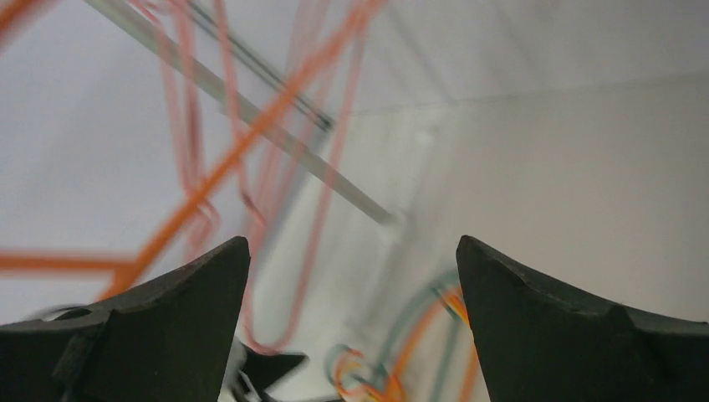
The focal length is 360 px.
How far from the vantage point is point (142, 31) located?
316mm

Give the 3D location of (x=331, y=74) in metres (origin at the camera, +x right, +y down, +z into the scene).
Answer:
(-0.055, -0.269, 0.764)

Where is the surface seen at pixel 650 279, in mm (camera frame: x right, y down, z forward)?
(298, 79, 363)

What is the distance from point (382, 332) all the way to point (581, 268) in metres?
0.281

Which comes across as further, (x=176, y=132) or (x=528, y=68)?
(x=176, y=132)

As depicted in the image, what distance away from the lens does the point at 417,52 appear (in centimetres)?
59.5

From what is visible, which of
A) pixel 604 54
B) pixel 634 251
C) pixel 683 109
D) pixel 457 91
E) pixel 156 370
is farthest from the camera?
pixel 457 91

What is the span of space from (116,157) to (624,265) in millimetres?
820

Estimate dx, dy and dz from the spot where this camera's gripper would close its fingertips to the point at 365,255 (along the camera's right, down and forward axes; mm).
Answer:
(16, 78, 481)

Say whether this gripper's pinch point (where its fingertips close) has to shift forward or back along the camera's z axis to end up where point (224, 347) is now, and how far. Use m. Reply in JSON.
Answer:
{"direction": "back", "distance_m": 0.031}

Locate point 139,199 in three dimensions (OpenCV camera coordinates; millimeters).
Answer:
(-438, -3, 717)

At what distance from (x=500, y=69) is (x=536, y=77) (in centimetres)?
5.4

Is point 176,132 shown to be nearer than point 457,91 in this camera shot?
No

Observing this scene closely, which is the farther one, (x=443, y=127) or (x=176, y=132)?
(x=176, y=132)

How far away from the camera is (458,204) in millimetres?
555

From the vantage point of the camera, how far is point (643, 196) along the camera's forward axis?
0.399 m

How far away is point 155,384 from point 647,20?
0.554 m

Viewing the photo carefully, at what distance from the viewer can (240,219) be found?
861mm

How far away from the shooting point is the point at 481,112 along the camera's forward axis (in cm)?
61.1

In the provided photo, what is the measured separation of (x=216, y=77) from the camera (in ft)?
1.186

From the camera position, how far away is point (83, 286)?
0.672 meters

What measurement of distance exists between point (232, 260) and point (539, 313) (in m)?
0.096

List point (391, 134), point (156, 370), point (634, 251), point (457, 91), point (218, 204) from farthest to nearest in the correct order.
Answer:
point (218, 204) > point (391, 134) > point (457, 91) > point (634, 251) > point (156, 370)

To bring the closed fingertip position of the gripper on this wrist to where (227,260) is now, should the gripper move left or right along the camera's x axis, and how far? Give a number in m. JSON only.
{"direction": "left", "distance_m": 0.043}

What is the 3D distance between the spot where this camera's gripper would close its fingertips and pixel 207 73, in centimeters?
29.1

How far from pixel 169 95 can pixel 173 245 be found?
1.031 feet

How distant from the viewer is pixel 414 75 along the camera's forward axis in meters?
0.651
